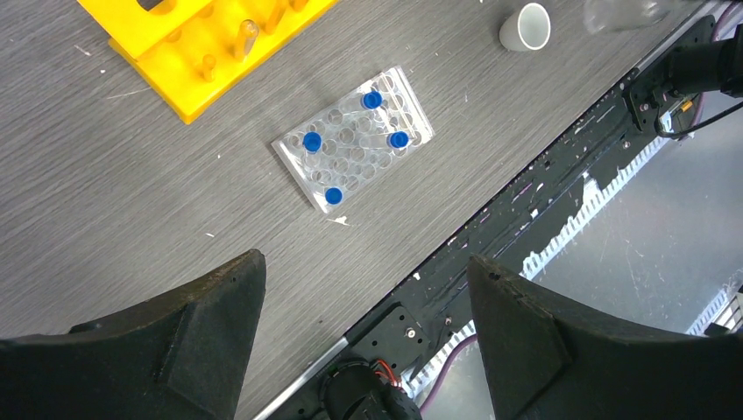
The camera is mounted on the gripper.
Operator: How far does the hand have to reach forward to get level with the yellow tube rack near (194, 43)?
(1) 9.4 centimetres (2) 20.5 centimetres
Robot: (2)
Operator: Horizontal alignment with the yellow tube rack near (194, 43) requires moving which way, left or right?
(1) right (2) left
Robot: (2)
